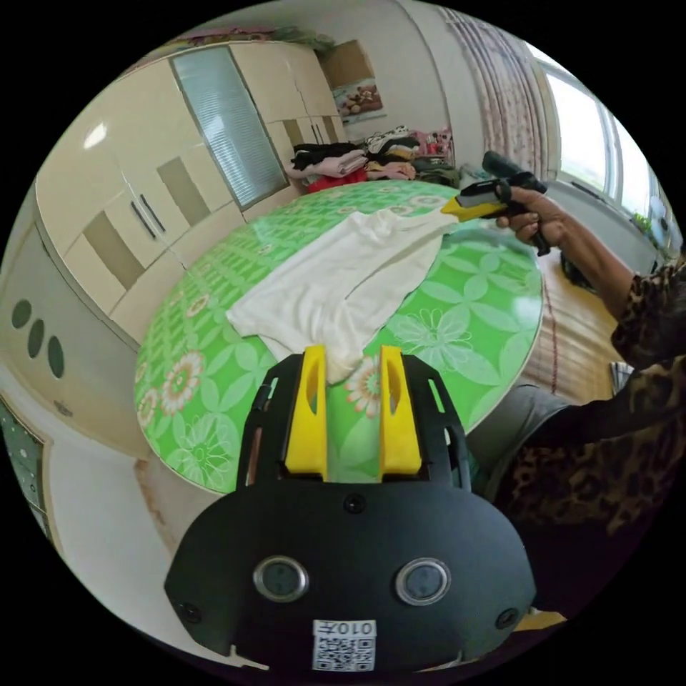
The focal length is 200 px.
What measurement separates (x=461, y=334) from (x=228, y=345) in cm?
32.8

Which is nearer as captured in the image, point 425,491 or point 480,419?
point 425,491

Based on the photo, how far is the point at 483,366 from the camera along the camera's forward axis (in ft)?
0.573

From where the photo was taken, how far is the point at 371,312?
24.2 cm

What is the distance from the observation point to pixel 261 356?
0.255m

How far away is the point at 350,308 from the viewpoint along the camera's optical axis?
25.2 centimetres

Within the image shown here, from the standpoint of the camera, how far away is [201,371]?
275 mm

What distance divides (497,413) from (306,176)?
5.111 ft

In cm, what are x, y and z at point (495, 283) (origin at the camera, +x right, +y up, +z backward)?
(21.4, 9.4, -22.9)

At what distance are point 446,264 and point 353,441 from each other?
0.281 metres

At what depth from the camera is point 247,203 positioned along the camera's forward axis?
947 mm

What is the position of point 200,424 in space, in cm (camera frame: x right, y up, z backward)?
(-19.5, -10.1, -21.8)

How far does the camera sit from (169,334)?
39.1 centimetres

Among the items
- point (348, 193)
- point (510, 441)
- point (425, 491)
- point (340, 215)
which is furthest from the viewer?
point (348, 193)

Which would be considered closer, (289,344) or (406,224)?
(289,344)

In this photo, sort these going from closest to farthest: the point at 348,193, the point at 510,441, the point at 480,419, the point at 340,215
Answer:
the point at 480,419 → the point at 510,441 → the point at 340,215 → the point at 348,193

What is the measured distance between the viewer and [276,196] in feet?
3.525

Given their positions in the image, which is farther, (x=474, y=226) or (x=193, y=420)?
(x=474, y=226)

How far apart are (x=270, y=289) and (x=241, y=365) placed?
0.140 m

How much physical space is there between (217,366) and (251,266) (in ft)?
0.936

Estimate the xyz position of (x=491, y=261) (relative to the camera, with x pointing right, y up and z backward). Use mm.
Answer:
(238, 141, -255)

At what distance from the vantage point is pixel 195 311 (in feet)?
1.319

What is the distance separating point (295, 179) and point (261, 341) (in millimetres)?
1493
